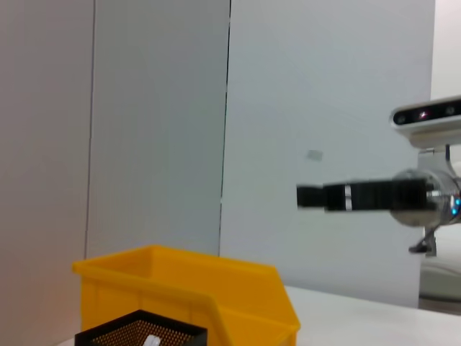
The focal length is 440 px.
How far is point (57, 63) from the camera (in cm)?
54.8
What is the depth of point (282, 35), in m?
0.915
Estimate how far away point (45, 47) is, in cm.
52.9
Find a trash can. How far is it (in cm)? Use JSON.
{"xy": [216, 285], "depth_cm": 55.0}
